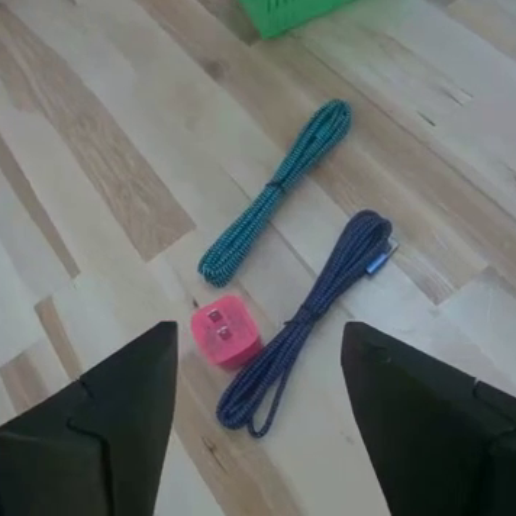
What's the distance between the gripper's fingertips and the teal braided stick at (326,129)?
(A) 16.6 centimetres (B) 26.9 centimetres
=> (B)
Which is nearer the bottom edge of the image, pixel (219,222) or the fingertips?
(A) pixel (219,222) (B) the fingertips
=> (B)
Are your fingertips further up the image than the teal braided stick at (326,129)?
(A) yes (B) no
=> (B)
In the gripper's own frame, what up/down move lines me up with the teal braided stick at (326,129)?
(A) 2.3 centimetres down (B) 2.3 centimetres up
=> (B)
